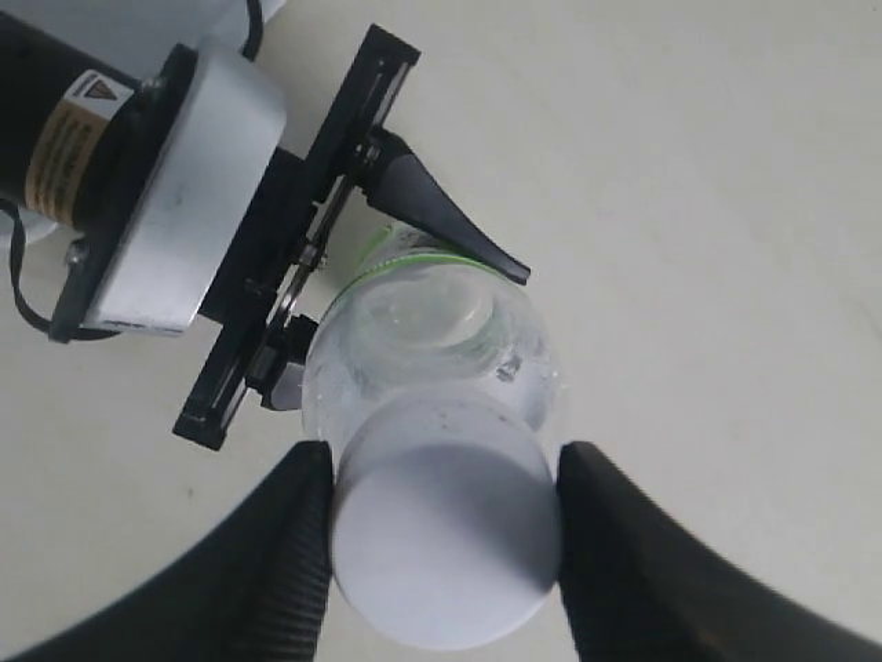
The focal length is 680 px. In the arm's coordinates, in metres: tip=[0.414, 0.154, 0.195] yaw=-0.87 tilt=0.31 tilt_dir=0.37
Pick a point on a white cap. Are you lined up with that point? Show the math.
White cap: pixel (427, 472)
Going straight down, the gripper lands at: (389, 340)
Offset right in the image ≈ -0.006 m (as if seen from straight overhead; perspective puts the point's pixel right of the landing spot)
Offset up in the image ≈ 0.010 m (as if seen from straight overhead; perspective puts the point's pixel below the landing spot)
Image right, in the arm's axes = (cos(yaw), sin(yaw)) = (cos(-0.87), sin(-0.87)) = (0.645, -0.764)
Image up, in the arm's axes = (-sin(yaw), cos(yaw)) = (0.764, 0.645)
Move = offset right * image right + offset up * image up = -0.006 * (0.645, -0.764) + 0.010 * (0.764, 0.645) = (0.004, 0.011) m
Goal = tip + move = (0.414, 0.154) + (0.004, 0.011) = (0.418, 0.165) m
Distance to move = sqrt(0.004^2 + 0.011^2) = 0.012 m
Lined up (within 0.02 m)? 0.012 < 0.02, so yes
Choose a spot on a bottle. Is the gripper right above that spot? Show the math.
Bottle: pixel (421, 530)
Going straight down, the gripper lands at: (389, 340)
Offset right in the image ≈ -0.008 m (as if seen from straight overhead; perspective puts the point's pixel right of the landing spot)
Offset up in the image ≈ 0.007 m (as if seen from straight overhead; perspective puts the point's pixel below the landing spot)
Image right, in the arm's axes = (cos(yaw), sin(yaw)) = (cos(-0.87), sin(-0.87)) = (0.645, -0.764)
Image up, in the arm's axes = (-sin(yaw), cos(yaw)) = (0.764, 0.645)
Move = offset right * image right + offset up * image up = -0.008 * (0.645, -0.764) + 0.007 * (0.764, 0.645) = (0.000, 0.011) m
Goal = tip + move = (0.414, 0.154) + (0.000, 0.011) = (0.414, 0.165) m
Distance to move = sqrt(0.000^2 + 0.011^2) = 0.011 m
Lined up (within 0.02 m)? 0.011 < 0.02, so yes
